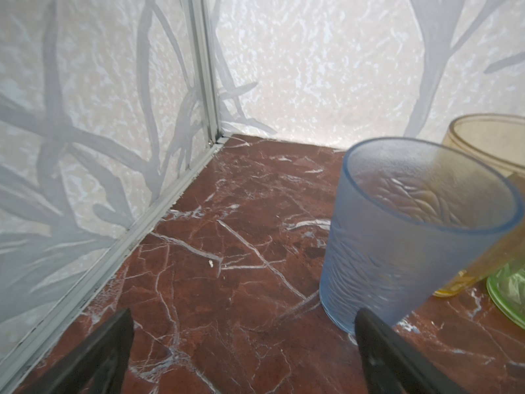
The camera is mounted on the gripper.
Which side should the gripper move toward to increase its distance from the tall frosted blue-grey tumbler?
left

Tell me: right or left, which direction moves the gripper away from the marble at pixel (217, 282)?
right

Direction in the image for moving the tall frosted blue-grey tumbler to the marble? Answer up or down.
down

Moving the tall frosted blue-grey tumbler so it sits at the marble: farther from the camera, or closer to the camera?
farther

